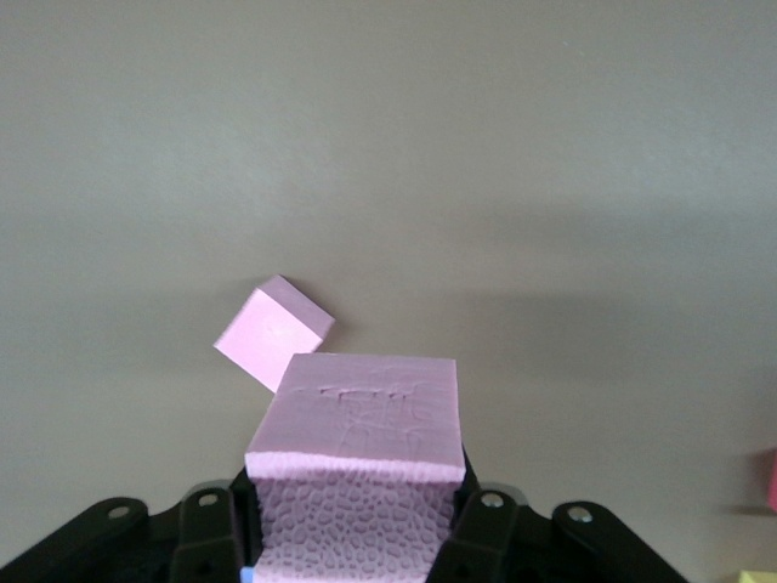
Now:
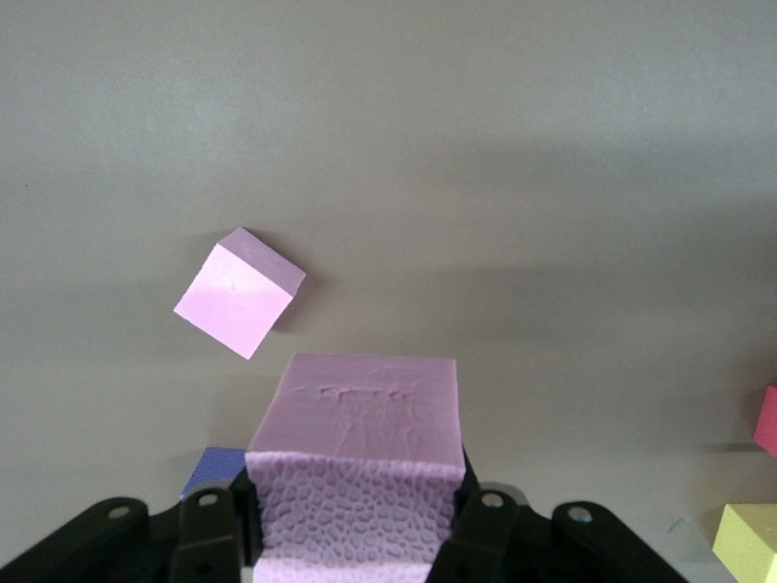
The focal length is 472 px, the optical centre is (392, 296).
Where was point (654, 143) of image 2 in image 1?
[656, 213]
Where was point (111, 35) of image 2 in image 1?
[182, 111]
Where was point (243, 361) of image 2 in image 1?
[271, 397]
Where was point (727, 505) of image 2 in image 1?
[743, 572]
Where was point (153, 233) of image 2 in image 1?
[201, 277]
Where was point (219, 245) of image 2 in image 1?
[258, 290]
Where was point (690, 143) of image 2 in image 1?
[689, 214]
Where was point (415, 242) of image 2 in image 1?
[434, 294]
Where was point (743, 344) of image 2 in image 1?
[751, 405]
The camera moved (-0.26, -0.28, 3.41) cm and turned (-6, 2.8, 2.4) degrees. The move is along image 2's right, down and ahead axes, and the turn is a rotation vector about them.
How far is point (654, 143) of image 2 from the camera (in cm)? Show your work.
Match in image 1: (656, 213)
Lens distortion: small
Without the rotation = (656, 213) rotated by (6, -2.8, -2.4) degrees = (628, 153)
Parallax in x = 628 - 654 = -26 px
Pixels from centre = 628 - 392 = 236 px
Depth = (focal length · move right - pixels from centre · move ahead) / parallax = (472 · (-0.26) - 236 · 3.41) / (-26) = (-122.72 - 804.76) / (-26) = -927.48 / (-26) = 35.7 cm
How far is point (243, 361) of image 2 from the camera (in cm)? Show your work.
Match in image 1: (271, 397)
Lens distortion: small
Without the rotation = (271, 397) rotated by (6, -2.8, -2.4) degrees = (252, 353)
Parallax in x = 252 - 243 = 9 px, too small to triangulate
Depth by eye ≈ 40.1 cm
